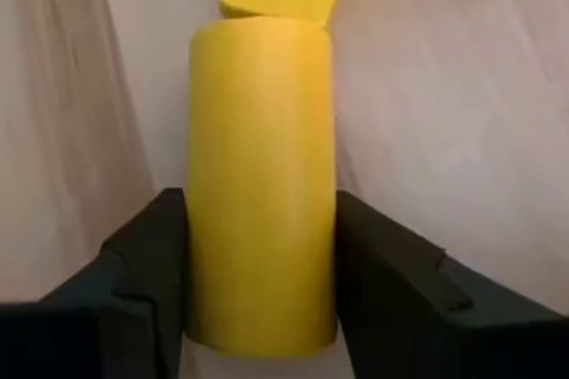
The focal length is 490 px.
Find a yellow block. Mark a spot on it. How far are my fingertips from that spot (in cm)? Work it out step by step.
Where the fingertips would meet: at (267, 206), depth ≈ 10.9 cm
Yellow block: at (259, 193), depth ≈ 8.5 cm
Forward = object depth - fingertip depth = 8.5 - 10.9 = -2.4 cm
Right of the fingertips ≈ -0.4 cm
Down from the fingertips ≈ -0.6 cm
Total distance = √(forward² + right² + down²) = √((-2.4)² + (-0.4)² + (-0.6)²) = 2.5 cm
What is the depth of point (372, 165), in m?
0.103
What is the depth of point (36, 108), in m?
0.117
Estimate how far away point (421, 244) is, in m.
0.078
